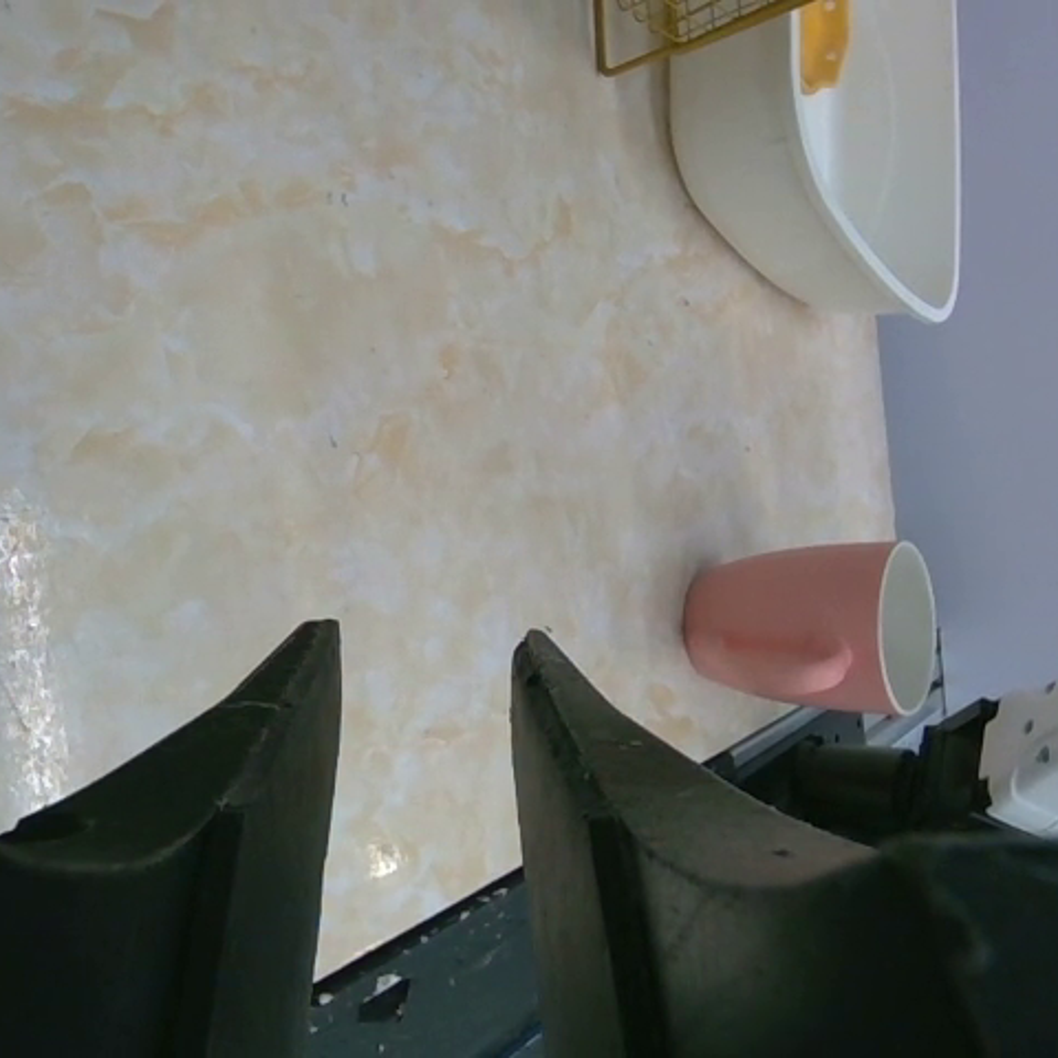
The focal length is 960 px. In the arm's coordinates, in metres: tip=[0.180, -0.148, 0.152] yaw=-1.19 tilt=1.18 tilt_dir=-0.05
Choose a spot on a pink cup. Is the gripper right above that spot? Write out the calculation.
Pink cup: pixel (792, 624)
Going straight down, the gripper lands at: (27, 650)
Offset right in the picture ≈ 0.330 m
Offset up in the picture ≈ 0.013 m
Picture right, in the arm's axes = (cos(yaw), sin(yaw)) = (cos(-1.19), sin(-1.19)) = (0.372, -0.928)
Picture up, in the arm's axes = (-sin(yaw), cos(yaw)) = (0.928, 0.372)
Move = offset right × picture right + offset up × picture up = 0.330 × (0.372, -0.928) + 0.013 × (0.928, 0.372) = (0.135, -0.301) m
Target = tip + move = (0.180, -0.148) + (0.135, -0.301) = (0.315, -0.449) m
Distance to move = √(0.135² + (-0.301)²) = 0.330 m
Lined up (within 0.02 m)? 0.330 ≥ 0.02, so no
